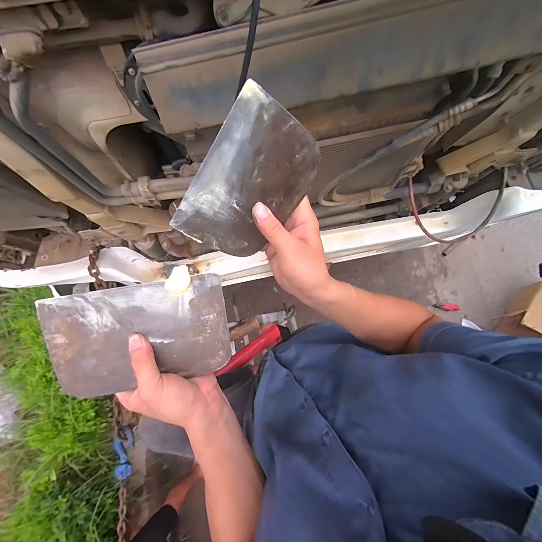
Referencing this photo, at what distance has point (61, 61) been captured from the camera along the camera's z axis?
1.202 feet

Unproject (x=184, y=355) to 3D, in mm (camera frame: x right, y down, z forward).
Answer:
(-99, 97, 291)

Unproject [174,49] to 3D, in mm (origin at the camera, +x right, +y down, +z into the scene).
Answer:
(-119, -272, 312)

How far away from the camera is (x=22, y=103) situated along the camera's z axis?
0.367m

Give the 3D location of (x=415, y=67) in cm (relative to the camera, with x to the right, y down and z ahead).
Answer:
(20.1, -28.4, 35.5)

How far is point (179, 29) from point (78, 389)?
466 mm

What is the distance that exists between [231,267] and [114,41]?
3.516 feet

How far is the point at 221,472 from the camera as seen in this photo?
30.6 centimetres

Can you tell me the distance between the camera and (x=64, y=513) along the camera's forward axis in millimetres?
1371

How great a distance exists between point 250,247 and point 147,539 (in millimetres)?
1677

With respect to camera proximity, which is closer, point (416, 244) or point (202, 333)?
point (202, 333)

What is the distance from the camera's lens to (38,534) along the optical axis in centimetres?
136.0

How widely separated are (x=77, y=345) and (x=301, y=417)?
282 mm

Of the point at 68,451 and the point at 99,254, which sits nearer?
the point at 99,254

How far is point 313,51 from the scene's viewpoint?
32.3 centimetres

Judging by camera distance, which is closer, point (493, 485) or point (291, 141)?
point (493, 485)

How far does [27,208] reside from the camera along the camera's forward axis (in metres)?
0.597

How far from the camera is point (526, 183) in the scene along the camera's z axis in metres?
1.024

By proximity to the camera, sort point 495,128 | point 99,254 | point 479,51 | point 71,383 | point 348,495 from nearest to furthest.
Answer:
point 348,495 → point 71,383 → point 479,51 → point 495,128 → point 99,254

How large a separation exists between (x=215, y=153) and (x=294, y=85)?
20.0 cm

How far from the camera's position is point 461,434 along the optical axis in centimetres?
18.9

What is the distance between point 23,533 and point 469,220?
2.753m

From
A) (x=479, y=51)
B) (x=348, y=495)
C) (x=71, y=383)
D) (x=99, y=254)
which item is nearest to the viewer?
(x=348, y=495)
